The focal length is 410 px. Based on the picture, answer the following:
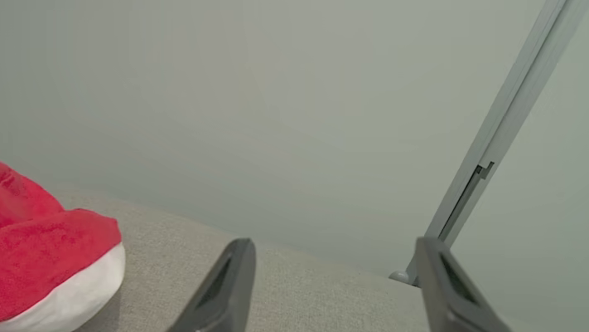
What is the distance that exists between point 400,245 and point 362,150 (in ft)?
0.669

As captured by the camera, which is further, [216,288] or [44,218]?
[44,218]

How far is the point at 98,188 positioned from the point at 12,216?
0.513 meters

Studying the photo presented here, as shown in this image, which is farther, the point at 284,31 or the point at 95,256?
the point at 284,31

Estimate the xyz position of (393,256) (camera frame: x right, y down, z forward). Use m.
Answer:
(0.187, 0.173, 0.760)

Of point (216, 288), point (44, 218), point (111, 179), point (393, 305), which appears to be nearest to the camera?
point (216, 288)

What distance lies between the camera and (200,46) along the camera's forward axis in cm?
63.9

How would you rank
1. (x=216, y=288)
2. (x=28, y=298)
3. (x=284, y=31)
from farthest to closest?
(x=284, y=31)
(x=28, y=298)
(x=216, y=288)

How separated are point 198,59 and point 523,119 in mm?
539

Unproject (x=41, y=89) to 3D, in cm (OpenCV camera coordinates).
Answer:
(-38.3, -11.6, 66.9)

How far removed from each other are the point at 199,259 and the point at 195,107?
1.112ft

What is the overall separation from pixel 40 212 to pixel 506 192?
0.701 m

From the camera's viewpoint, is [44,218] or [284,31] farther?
[284,31]

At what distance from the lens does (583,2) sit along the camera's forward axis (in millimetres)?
597

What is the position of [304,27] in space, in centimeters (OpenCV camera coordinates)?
(1.5, -20.5, 62.6)

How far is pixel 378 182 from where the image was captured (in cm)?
70.6

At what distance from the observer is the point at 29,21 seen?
634 millimetres

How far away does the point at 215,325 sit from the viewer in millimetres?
79

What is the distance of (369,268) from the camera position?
76.8 cm

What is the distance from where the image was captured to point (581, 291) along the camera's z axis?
30.63 inches

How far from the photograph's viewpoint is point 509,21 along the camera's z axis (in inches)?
23.98

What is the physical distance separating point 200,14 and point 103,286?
47.4 cm

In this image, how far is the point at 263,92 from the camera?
2.166ft
